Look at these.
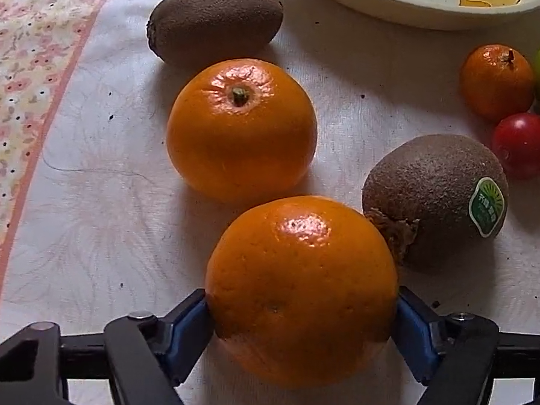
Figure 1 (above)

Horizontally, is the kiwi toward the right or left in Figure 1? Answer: right
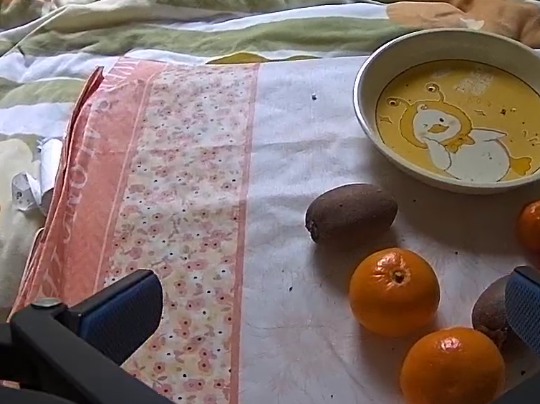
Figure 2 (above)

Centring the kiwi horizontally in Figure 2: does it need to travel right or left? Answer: left
